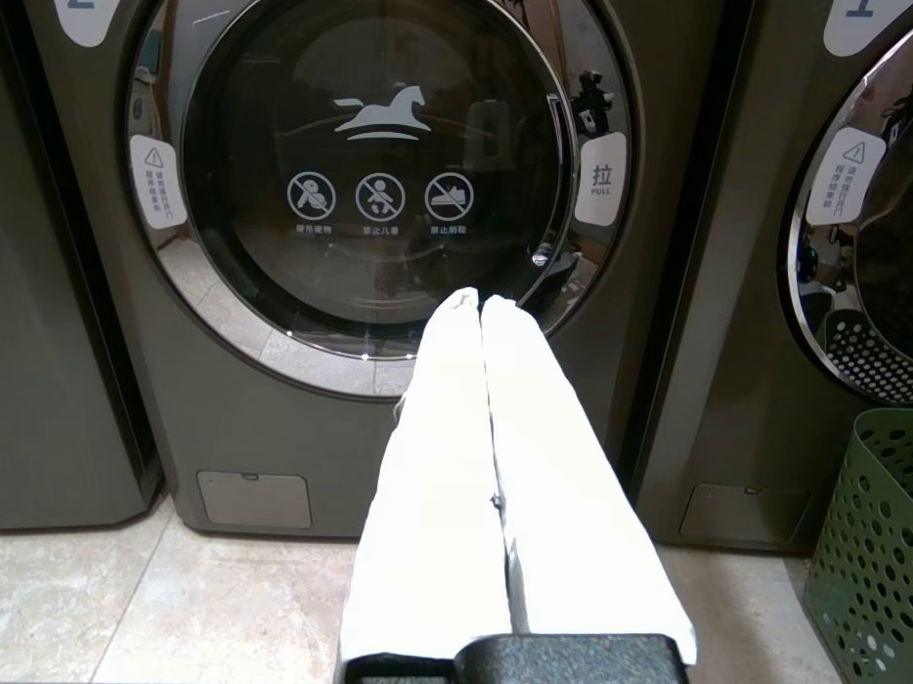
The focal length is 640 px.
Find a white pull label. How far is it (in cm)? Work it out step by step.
Location: (152, 157)
Edge pixels: (148, 136), (166, 227)
Apparent size = sqrt((166 - 148)^2 + (227 - 136)^2) = 93 px
Real size ≈ 9.3 cm
Distance = focal length * real size / apparent size = 640 * 9.3 / 93 = 64.0 cm
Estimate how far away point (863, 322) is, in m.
0.724
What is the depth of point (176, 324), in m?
0.767
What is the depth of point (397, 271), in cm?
74.1
